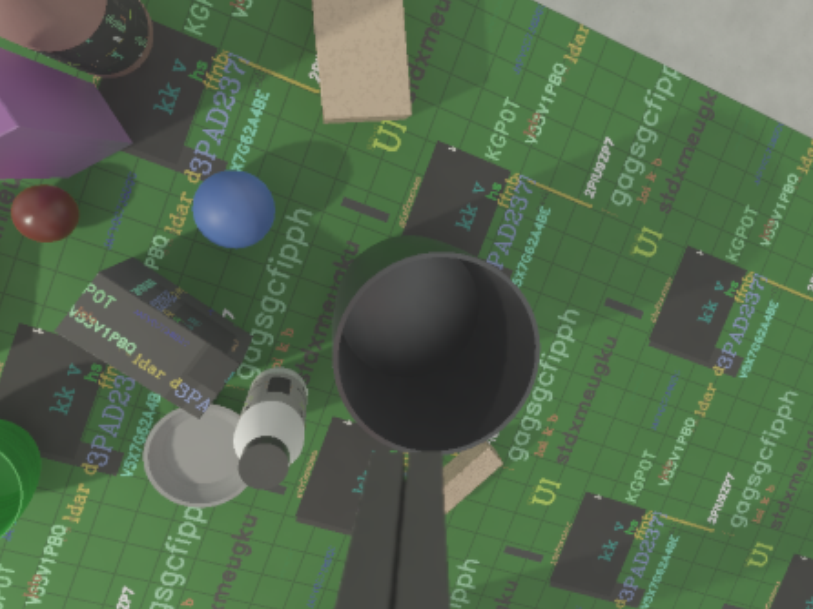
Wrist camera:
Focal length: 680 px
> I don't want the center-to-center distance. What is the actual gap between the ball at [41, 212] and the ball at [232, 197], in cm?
7.9
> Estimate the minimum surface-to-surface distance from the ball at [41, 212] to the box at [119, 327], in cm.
4.0
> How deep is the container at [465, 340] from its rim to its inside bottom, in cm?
14.8
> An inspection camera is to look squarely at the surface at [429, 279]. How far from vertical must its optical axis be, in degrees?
0
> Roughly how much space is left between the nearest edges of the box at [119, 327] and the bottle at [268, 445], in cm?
2.1
